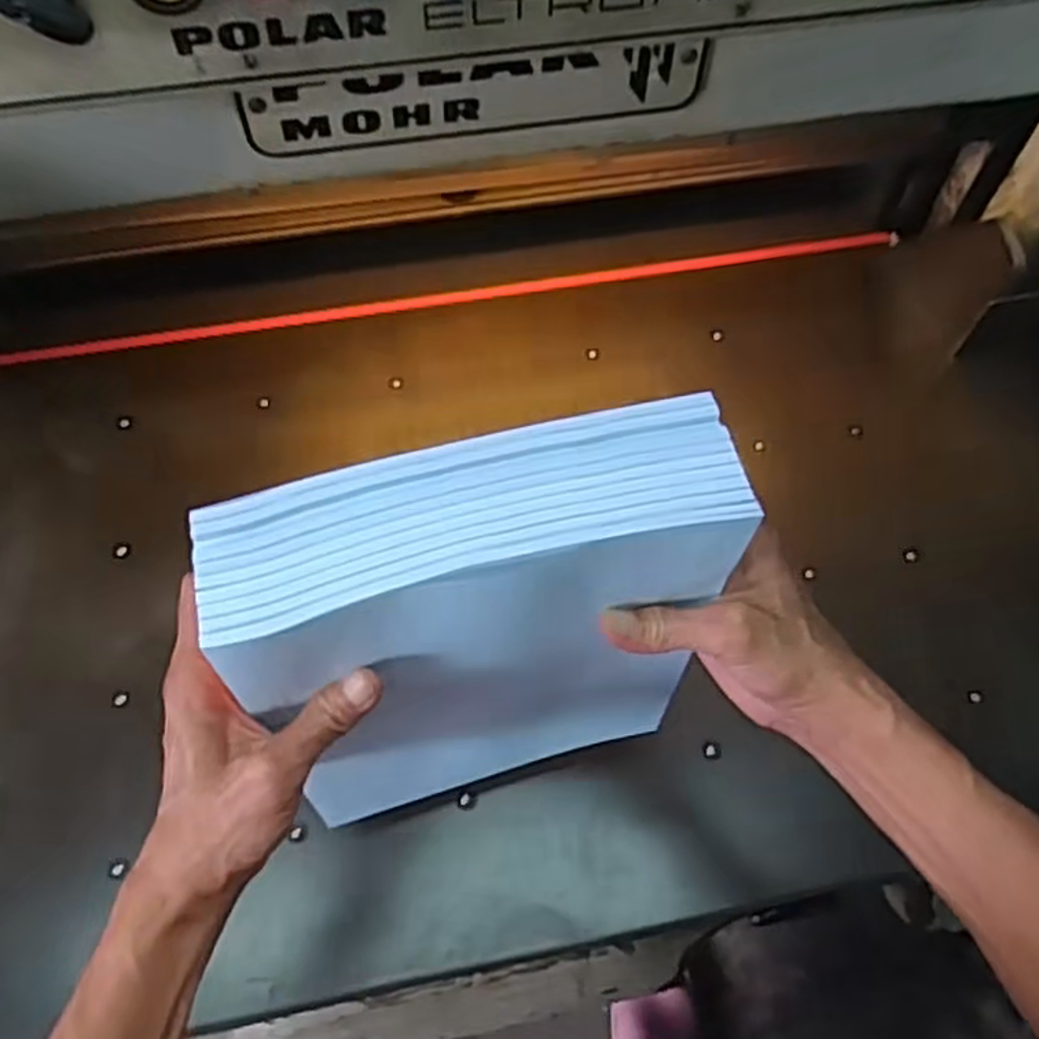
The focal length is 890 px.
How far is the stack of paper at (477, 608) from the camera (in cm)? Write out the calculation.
Endpoints: (207, 661), (762, 508)
Physical size ≈ 29.1 cm
Apparent size = √((762 - 207)² + (661 - 508)²) = 576 px
Distance from the camera = focal length · physical size / apparent size = 890 · 29.1 / 576 = 45.0 cm
